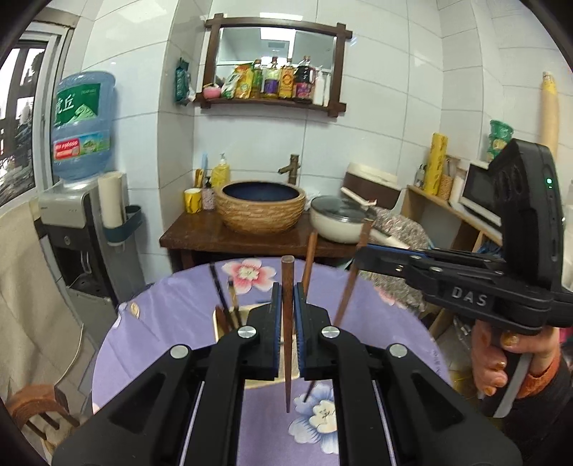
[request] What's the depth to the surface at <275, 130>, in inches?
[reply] 41.0 inches.
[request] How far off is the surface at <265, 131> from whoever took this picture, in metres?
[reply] 1.040 metres.
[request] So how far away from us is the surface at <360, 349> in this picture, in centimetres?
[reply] 6.9 centimetres.
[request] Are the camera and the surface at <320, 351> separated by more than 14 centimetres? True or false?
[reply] False.
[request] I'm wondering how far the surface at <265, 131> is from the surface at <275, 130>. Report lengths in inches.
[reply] 2.0 inches.
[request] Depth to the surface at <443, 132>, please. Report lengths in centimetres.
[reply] 102.5 centimetres.
